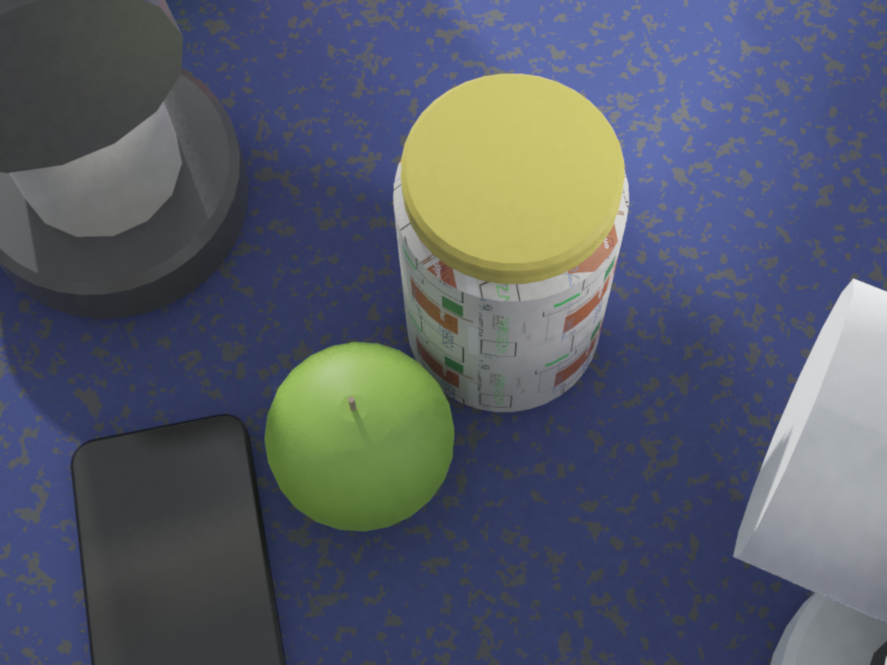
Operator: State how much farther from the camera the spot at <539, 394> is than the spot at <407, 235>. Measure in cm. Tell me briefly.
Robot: About 9cm further away.
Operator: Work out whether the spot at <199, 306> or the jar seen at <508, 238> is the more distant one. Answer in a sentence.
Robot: The spot at <199, 306> lies farther out.
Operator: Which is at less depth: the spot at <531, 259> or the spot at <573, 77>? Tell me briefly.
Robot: The spot at <531, 259>, I think.
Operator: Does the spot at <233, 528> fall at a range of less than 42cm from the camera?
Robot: no
